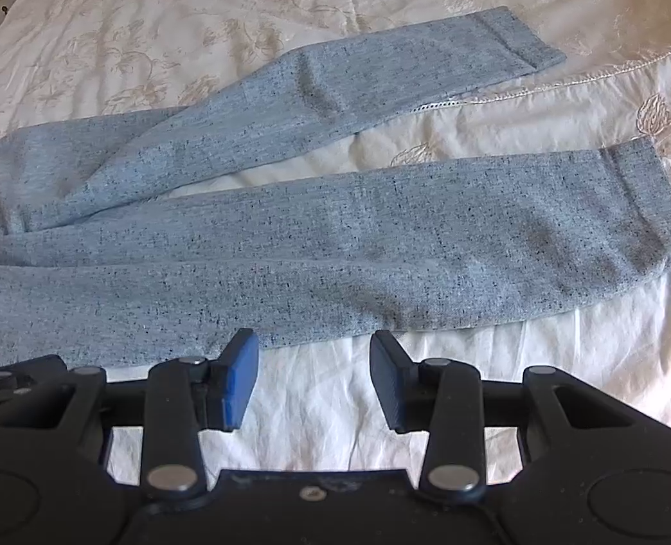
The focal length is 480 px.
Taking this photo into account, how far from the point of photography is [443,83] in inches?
18.69

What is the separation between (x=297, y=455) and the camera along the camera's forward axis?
324mm

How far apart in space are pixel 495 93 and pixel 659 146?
183 mm

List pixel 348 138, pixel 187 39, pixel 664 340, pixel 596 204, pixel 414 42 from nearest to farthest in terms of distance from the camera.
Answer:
pixel 664 340
pixel 596 204
pixel 348 138
pixel 414 42
pixel 187 39

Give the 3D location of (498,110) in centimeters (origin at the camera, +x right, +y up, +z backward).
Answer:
(16.7, 16.1, -44.7)

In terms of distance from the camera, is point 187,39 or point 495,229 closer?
point 495,229

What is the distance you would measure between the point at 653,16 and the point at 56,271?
0.75 metres

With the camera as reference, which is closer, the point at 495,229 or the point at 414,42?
the point at 495,229

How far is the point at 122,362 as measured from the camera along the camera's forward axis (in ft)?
1.18

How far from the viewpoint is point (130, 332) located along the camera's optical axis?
37.4 cm

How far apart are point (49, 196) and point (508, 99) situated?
1.656 ft

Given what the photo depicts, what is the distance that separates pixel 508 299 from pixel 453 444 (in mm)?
288

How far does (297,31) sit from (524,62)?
0.29m

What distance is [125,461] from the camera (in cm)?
30.5

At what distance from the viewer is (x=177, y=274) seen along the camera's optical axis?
0.39 metres

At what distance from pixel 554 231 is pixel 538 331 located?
8.7 centimetres

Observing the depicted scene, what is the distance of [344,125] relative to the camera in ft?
1.53

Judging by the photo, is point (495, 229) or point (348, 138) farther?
point (348, 138)

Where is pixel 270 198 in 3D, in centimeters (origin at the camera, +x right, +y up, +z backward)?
(-5.9, 6.7, -42.9)

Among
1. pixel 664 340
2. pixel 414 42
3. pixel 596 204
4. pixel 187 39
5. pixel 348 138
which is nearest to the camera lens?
pixel 664 340

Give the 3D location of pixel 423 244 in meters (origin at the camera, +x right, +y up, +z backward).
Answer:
(0.073, 0.022, -0.390)

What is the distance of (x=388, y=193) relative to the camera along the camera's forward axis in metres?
0.41

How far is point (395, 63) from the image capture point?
50.4 cm
